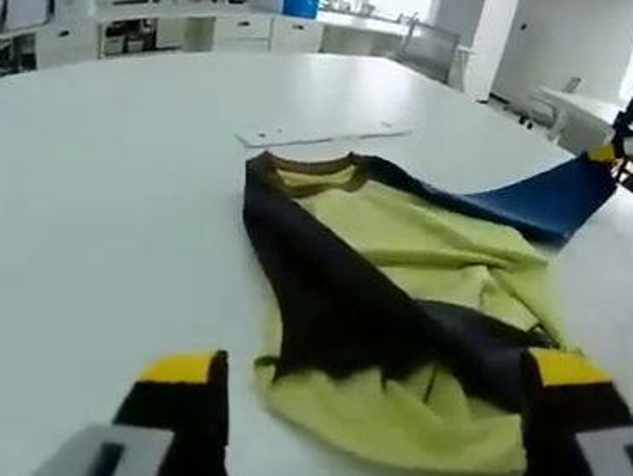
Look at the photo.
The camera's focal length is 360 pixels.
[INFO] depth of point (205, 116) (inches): 19.8
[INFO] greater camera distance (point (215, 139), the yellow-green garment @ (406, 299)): point (215, 139)
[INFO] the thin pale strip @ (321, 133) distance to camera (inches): 20.0
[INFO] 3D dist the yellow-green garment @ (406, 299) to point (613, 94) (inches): 199.8
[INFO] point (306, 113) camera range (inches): 22.3
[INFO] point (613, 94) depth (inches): 124.3
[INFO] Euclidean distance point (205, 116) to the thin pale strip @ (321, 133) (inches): 7.1
